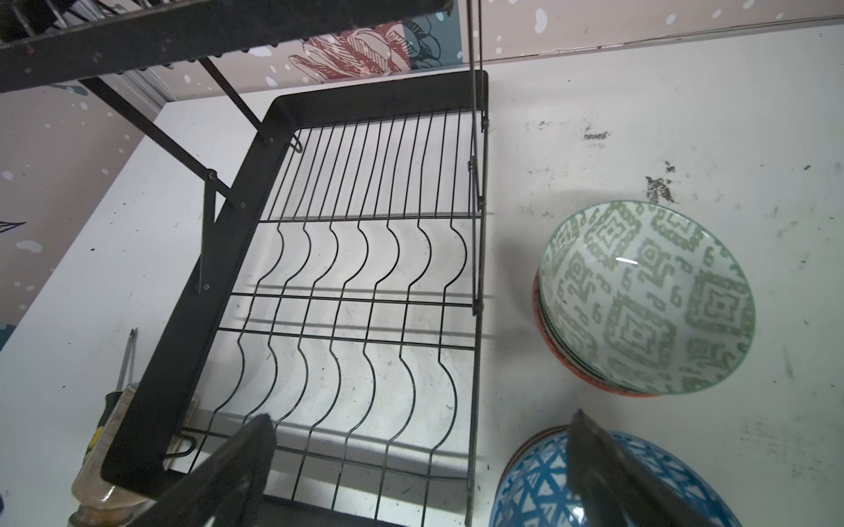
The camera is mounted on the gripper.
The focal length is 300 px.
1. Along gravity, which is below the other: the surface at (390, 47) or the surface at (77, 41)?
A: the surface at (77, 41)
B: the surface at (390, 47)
B: the surface at (390, 47)
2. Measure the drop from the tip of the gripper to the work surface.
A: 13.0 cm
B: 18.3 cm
B: 18.3 cm
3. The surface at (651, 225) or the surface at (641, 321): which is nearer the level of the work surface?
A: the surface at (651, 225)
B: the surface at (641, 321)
B: the surface at (641, 321)
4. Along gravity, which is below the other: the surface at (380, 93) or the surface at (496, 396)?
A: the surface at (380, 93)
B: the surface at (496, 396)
B: the surface at (496, 396)
